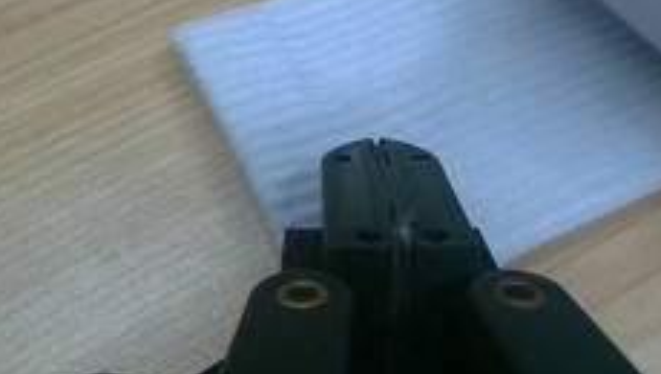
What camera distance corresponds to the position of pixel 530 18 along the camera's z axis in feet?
0.423

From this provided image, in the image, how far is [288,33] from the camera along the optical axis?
125 millimetres

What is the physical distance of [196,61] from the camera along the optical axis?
5.02 inches

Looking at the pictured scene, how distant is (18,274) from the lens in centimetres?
11.6

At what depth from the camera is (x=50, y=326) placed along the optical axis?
11.2 cm

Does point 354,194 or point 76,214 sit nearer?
point 354,194

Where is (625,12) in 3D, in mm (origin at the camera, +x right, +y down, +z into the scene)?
(58, -35, 124)

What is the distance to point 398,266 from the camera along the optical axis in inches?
2.98

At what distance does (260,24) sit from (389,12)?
0.027 meters

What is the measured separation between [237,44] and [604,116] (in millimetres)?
74

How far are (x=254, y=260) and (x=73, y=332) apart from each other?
3.5 centimetres

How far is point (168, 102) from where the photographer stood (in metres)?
0.128

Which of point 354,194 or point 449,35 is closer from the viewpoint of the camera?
point 354,194

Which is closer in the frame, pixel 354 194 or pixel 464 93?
pixel 354 194

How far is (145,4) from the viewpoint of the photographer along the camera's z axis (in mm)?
138

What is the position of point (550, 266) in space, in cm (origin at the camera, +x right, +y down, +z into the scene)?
(3.9, 1.4, 11.1)

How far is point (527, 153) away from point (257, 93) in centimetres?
5.0

